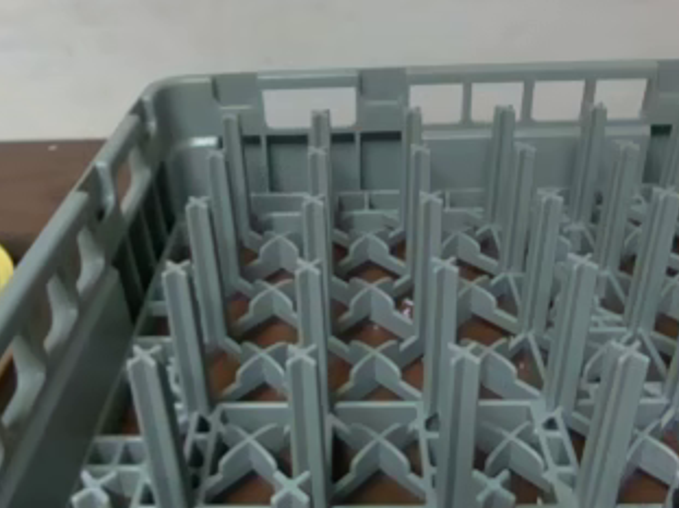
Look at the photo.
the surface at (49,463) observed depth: 26.6 cm.
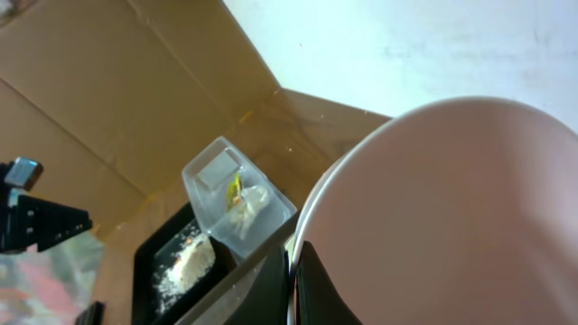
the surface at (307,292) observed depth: 6.2 cm.
